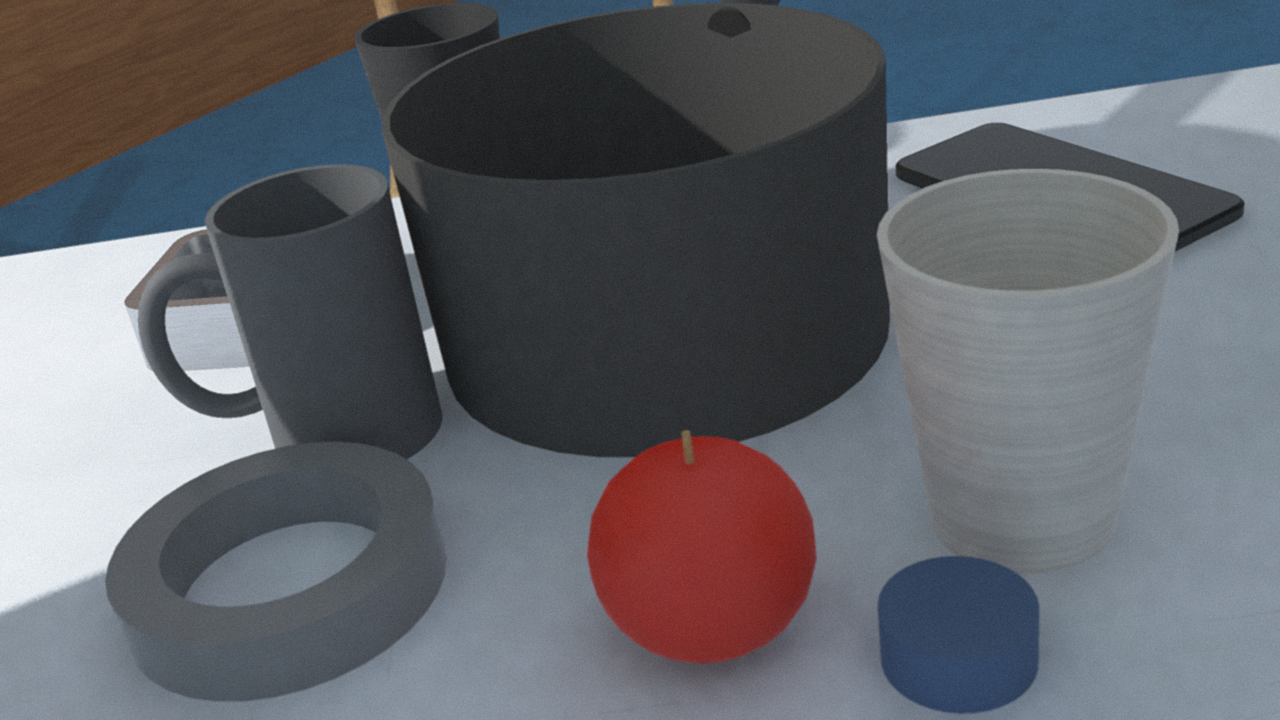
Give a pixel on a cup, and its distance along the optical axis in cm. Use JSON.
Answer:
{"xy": [1028, 360], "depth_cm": 39.8}

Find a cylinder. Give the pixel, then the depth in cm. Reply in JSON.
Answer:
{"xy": [959, 634], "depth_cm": 40.0}

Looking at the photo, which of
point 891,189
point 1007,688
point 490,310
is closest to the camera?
point 1007,688

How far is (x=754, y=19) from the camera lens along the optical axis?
0.629 metres

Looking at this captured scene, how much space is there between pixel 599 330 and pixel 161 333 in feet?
0.558

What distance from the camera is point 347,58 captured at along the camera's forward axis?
3.899 m

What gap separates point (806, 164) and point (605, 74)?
19.0 centimetres

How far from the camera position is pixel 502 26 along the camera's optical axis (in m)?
3.972

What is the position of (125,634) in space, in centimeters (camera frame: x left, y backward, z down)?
(16.7, -45.8, 8.9)

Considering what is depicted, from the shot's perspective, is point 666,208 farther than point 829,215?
No

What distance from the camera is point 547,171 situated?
0.667m

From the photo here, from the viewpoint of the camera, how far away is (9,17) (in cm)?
315.6

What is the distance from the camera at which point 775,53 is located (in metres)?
0.631

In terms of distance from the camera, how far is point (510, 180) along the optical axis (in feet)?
1.596

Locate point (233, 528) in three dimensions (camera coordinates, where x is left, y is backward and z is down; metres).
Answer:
(0.149, -0.516, 0.062)

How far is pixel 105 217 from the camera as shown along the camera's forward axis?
3092 millimetres

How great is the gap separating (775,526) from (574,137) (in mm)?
312

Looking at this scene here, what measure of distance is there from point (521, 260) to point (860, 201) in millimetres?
129

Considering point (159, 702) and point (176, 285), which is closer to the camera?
point (159, 702)
